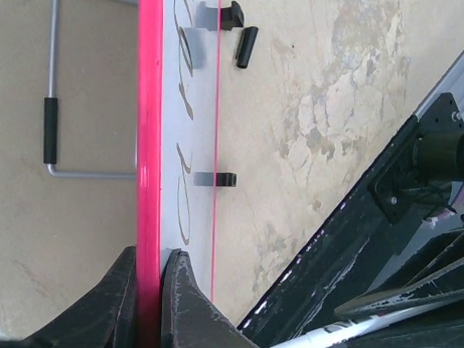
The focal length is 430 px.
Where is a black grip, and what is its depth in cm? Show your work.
Pixel: (50, 102)
Opposite edges: (50, 98), (50, 163)
Apparent size = 163 - 98 = 65 px
True size: about 5.2 cm
Distance = focal length * true size / apparent size = 430 * 5.2 / 65 = 34.4 cm
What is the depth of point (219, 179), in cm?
42.3
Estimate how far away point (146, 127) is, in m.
0.11
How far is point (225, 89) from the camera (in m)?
0.43
